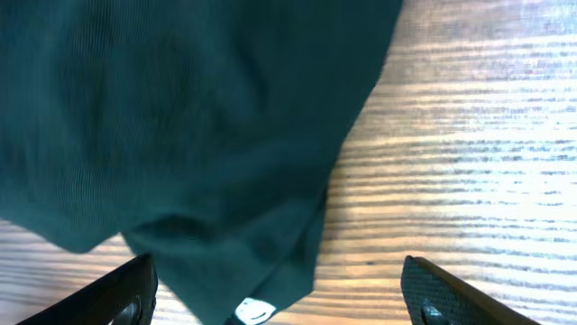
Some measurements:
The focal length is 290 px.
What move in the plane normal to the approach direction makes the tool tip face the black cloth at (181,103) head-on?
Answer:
2 inches left, 2 inches up
